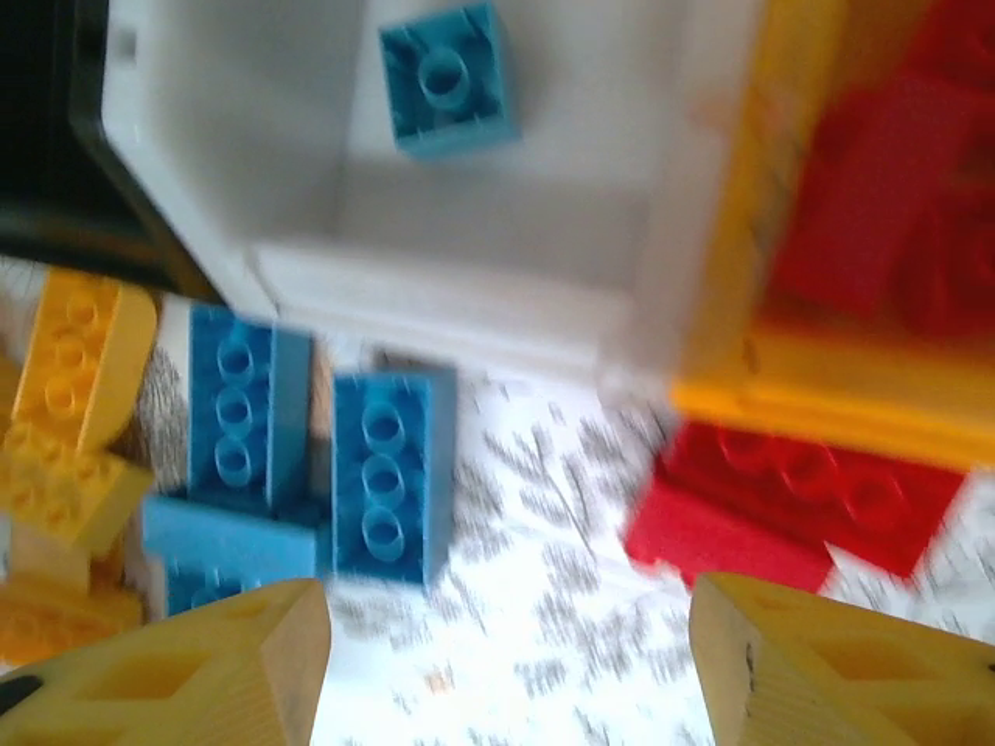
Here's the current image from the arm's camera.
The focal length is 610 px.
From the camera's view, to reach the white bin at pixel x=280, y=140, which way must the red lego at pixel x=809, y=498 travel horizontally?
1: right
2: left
2: left
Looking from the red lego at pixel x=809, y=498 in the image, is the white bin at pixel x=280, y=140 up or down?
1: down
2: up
2: up
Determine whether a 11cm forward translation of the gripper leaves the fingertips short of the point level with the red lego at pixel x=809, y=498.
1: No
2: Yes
1: No
